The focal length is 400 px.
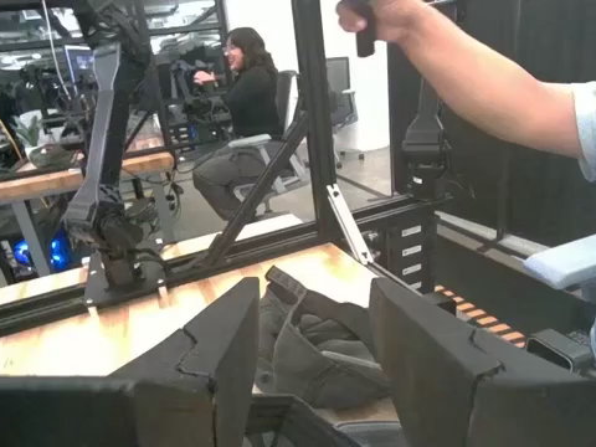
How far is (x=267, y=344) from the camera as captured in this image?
0.426 m

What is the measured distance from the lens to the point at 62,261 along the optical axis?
2101 mm

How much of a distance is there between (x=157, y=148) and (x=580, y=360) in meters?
1.847

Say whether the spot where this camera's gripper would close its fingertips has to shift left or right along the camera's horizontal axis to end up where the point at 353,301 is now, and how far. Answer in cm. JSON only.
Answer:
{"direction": "right", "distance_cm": 7.1}

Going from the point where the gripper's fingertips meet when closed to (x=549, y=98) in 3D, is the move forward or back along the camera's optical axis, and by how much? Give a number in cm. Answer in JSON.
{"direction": "forward", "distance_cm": 36.8}

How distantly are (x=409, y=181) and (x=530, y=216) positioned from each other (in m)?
1.786

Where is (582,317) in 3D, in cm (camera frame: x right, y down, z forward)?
(123.4, 40.7, 177.8)

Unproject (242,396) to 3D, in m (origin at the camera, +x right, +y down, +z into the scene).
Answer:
(-0.011, 0.035, 0.081)

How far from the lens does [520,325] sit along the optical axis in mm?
1771

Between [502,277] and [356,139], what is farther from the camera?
[356,139]

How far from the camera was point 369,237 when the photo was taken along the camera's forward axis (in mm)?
800

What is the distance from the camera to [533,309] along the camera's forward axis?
1.863 metres

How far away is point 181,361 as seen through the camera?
0.060 meters

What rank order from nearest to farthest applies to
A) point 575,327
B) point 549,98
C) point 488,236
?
point 549,98 < point 575,327 < point 488,236

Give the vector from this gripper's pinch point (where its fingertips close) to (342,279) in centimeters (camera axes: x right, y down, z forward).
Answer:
(6.2, 6.6, 51.0)

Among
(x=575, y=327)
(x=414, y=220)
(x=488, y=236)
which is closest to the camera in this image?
(x=414, y=220)

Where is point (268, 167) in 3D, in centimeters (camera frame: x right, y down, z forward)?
(-4.9, -9.4, 67.2)

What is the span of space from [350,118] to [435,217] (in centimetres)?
324.9

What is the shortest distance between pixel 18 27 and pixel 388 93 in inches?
128.88

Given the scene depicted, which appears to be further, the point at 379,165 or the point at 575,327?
the point at 379,165

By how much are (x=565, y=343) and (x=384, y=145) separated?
11.465ft

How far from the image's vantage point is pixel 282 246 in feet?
2.355

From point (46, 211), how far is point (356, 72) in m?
2.839

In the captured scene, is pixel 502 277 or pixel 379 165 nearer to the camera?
pixel 502 277

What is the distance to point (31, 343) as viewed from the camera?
549 mm

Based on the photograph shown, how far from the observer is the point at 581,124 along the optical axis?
1.543 ft

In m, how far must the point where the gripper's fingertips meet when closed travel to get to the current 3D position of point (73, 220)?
0.553
